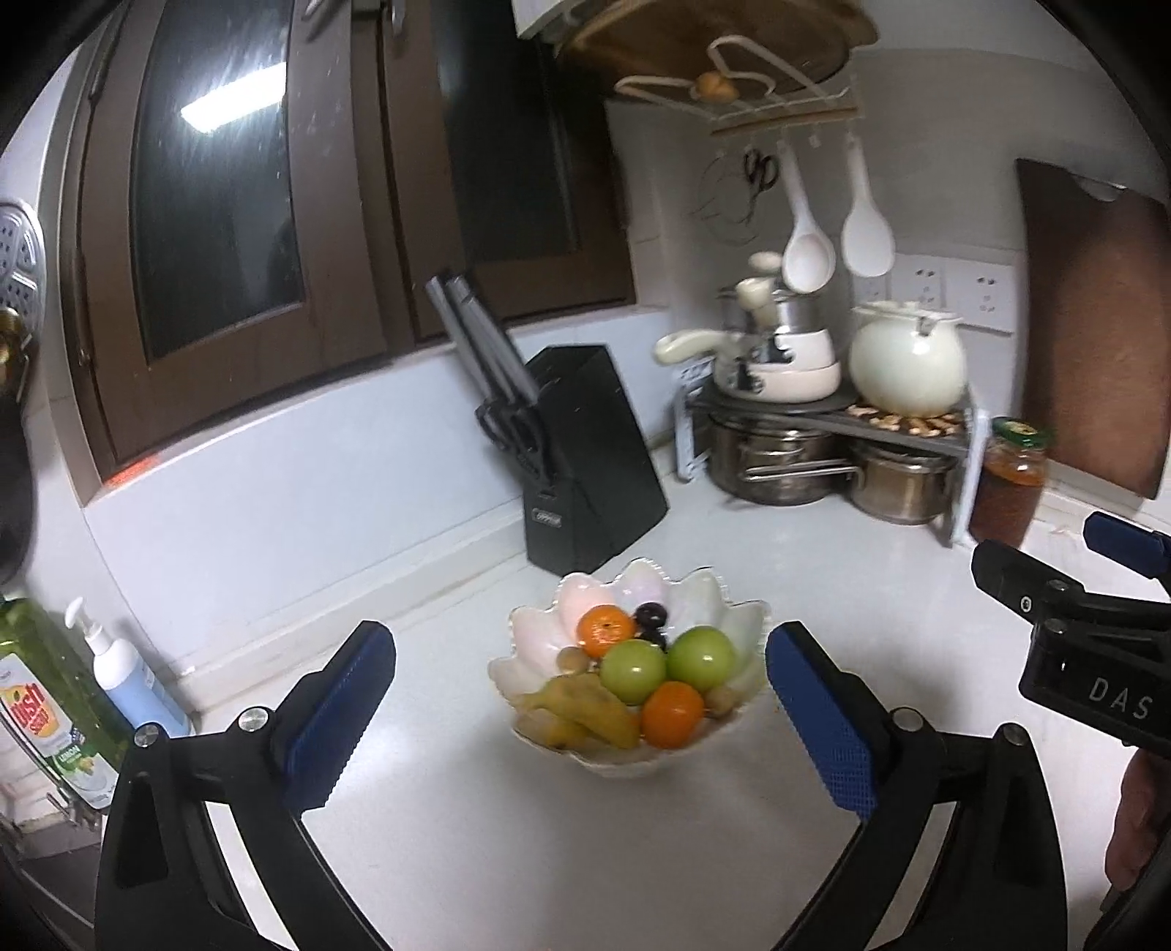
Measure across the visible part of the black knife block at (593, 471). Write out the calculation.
Physical span ≈ 23.1 cm
Endpoints: (586, 345), (599, 566)
Span in pixels = √((599 - 586)² + (566 - 345)²) = 221 px
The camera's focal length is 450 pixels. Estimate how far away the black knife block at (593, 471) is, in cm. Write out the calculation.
Depth = focal length × physical span / span in pixels = 450 × 23.1 / 221 = 47.0 cm
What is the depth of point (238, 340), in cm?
31.7
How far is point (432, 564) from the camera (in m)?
0.469
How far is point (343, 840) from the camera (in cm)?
21.4
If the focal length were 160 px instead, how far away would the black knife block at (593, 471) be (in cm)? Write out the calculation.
Depth = focal length × physical span / span in pixels = 160 × 23.1 / 221 = 16.7 cm
